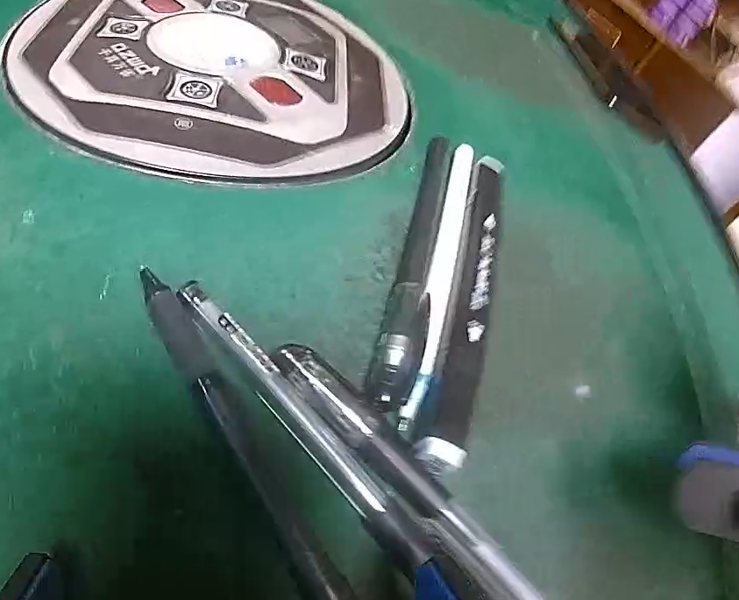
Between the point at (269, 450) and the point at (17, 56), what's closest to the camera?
I'd say the point at (269, 450).
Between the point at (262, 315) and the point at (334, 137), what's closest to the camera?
I'd say the point at (262, 315).
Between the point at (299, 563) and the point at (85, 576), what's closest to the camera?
I'd say the point at (85, 576).
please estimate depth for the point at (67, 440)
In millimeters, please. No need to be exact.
Close to 116 millimetres.
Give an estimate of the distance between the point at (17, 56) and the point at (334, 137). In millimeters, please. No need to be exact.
I'd say 147 millimetres.
